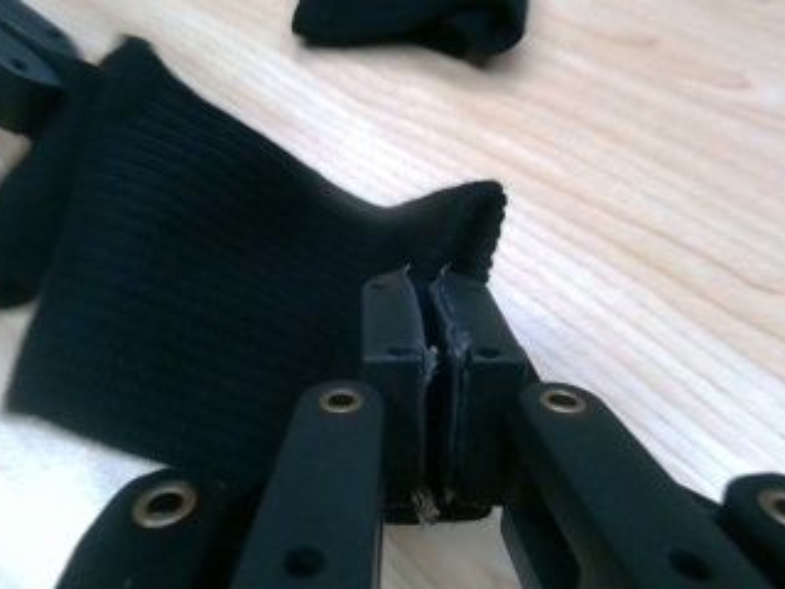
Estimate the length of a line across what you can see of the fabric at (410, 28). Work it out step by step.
Physical size ~ 10.0 cm
Endpoints: (293, 28), (523, 28)
Apparent size = 523 - 293 = 230 px
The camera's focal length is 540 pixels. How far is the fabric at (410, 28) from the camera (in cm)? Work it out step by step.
Depth = focal length * physical size / apparent size = 540 * 10.0 / 230 = 23.5 cm
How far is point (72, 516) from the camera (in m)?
0.146
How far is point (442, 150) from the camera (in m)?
0.211
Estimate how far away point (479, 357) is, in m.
0.075
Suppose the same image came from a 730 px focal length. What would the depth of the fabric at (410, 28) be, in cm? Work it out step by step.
Depth = focal length * physical size / apparent size = 730 * 10.0 / 230 = 31.7 cm
